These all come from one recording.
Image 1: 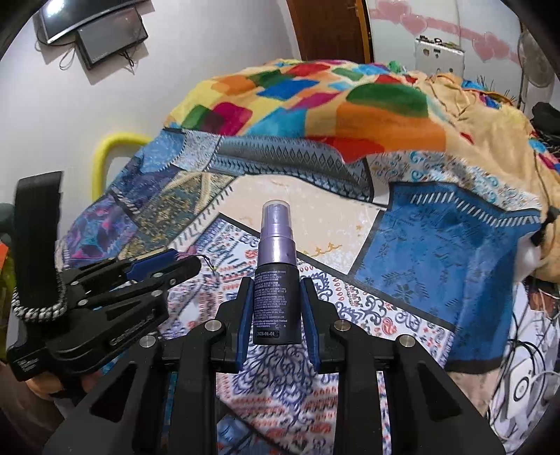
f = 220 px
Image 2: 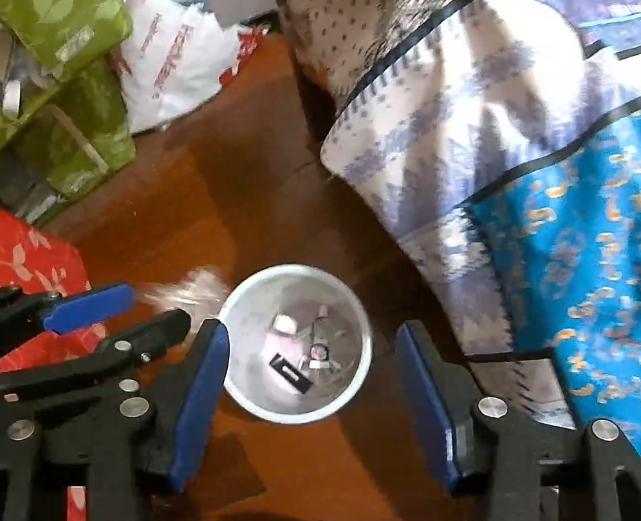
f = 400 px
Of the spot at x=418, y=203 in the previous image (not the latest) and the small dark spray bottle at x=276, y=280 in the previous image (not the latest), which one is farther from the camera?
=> spot at x=418, y=203 in the previous image (not the latest)
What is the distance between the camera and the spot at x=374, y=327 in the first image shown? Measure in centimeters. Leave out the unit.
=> 16.5
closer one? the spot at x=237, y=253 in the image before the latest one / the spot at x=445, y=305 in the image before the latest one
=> spot at x=445, y=305 in the image before the latest one
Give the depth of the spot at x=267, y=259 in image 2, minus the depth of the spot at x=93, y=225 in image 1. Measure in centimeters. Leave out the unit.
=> 32.3
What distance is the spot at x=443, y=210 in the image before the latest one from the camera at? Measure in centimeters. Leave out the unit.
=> 21.8
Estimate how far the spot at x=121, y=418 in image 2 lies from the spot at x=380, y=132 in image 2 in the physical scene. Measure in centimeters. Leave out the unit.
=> 24.5
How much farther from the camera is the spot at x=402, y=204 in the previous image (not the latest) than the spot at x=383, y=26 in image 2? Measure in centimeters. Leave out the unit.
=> 4.8
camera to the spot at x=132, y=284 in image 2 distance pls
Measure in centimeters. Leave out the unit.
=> 69.8
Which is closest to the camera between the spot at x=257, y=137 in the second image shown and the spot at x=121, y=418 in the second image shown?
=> spot at x=121, y=418 in the second image shown
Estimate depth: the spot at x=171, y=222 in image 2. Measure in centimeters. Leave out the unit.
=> 72.3
